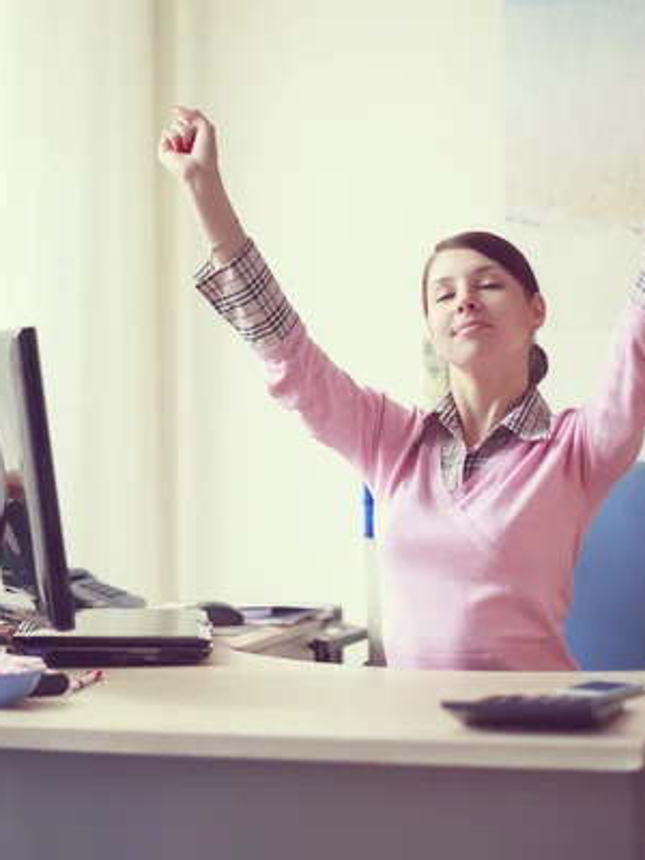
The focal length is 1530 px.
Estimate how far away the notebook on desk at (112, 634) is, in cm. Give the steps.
Opposite edges: (10, 640), (212, 636)
Real span across the line of sight ≈ 24.7 cm
Span in the image = √((212 - 10)² + (640 - 636)²) = 202 px
Distance = focal length · real span / span in the image = 1530 · 24.7 / 202 = 187.1 cm
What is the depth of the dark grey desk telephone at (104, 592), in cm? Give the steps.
Opposite edges: (74, 599), (145, 599)
Real span across the line of sight ≈ 11.7 cm
Span in the image = 145 - 74 = 71 px
Distance = focal length · real span / span in the image = 1530 · 11.7 / 71 = 252.1 cm
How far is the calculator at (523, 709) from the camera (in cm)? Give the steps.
Opposite edges: (442, 707), (621, 707)
Real span across the line of sight ≈ 15.1 cm
Span in the image = 621 - 442 = 179 px
Distance = focal length · real span / span in the image = 1530 · 15.1 / 179 = 129.1 cm
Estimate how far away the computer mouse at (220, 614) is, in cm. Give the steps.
Opposite edges: (195, 606), (244, 623)
Real span across the line of sight ≈ 8.3 cm
Span in the image = √((244 - 195)² + (623 - 606)²) = 52 px
Distance = focal length · real span / span in the image = 1530 · 8.3 / 52 = 244.2 cm
